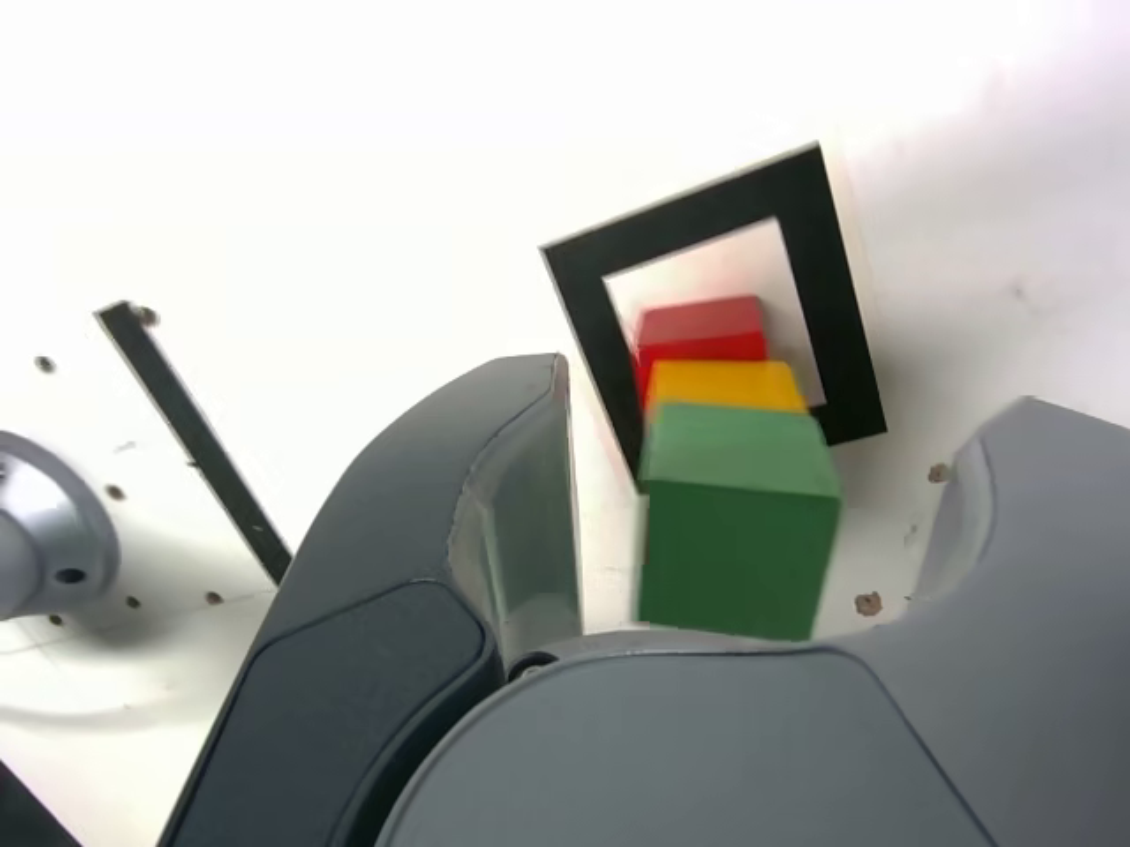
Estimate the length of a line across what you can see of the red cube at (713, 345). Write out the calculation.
Real size ≈ 3.9 cm
Endpoints: (636, 358), (763, 337)
Size in the image = √((763 − 636)² + (358 − 337)²) = 129 px
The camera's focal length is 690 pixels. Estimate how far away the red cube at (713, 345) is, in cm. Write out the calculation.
Depth = focal length × real size ÷ size in the image = 690 × 3.9 ÷ 129 = 20.9 cm
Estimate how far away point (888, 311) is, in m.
0.234
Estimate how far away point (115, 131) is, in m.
0.254
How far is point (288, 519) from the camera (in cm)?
32.0
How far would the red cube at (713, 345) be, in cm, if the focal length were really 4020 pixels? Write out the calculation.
Depth = focal length × real size ÷ size in the image = 4020 × 3.9 ÷ 129 = 121.5 cm
